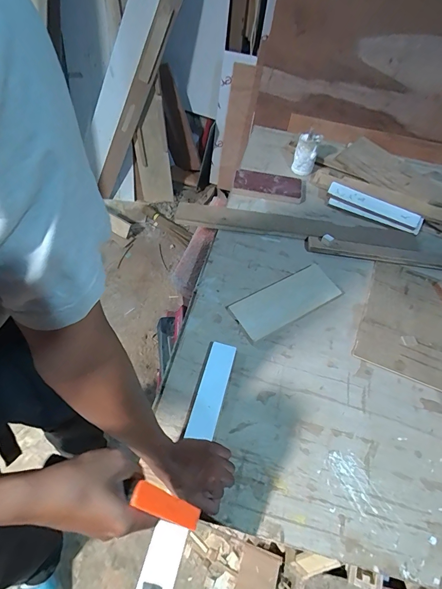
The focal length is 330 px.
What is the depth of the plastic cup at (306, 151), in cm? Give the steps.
Edges: (312, 131), (298, 176)
Actual size ≈ 13.3 cm
Size in pixels = √((312 - 298)² + (176 - 131)²) = 47 px
Depth = focal length × actual size / size in pixels = 330 × 13.3 / 47 = 93.4 cm
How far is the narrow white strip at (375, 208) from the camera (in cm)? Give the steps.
Edges: (327, 190), (421, 228)
Actual size ≈ 27.3 cm
Size in pixels = √((421 - 327)² + (228 - 190)²) = 101 px
Depth = focal length × actual size / size in pixels = 330 × 27.3 / 101 = 89.2 cm
